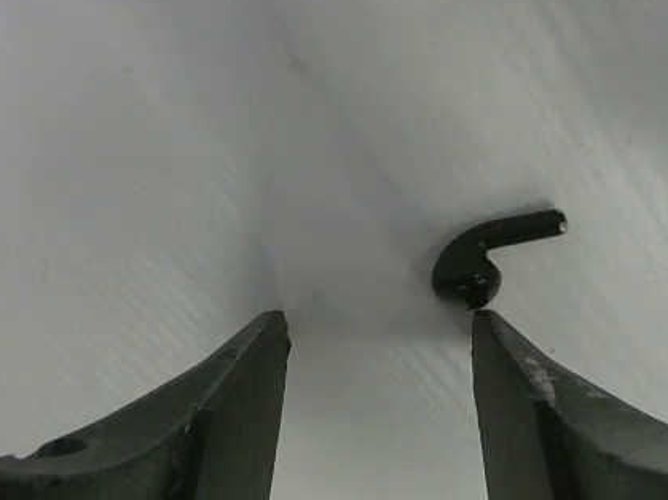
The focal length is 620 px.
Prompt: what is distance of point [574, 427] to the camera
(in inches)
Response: Around 3.0 in.

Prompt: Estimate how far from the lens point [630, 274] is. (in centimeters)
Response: Around 13.9 cm.

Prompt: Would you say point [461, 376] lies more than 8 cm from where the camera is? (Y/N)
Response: Y.

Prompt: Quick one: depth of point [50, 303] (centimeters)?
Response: Around 15.7 cm.

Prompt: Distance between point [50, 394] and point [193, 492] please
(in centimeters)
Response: Around 10.4 cm.

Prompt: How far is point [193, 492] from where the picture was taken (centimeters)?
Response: Around 7.9 cm.

